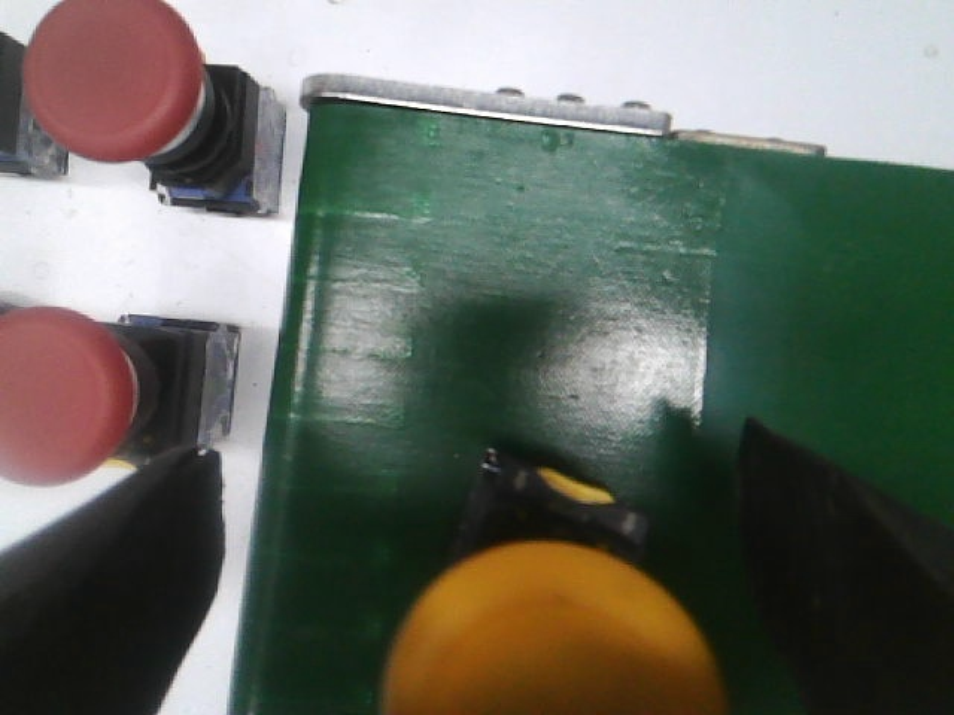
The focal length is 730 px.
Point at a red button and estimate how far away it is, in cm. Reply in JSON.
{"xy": [114, 73], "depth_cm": 15.6}
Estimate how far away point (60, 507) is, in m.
0.233
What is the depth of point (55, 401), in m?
0.156
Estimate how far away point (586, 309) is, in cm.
15.6
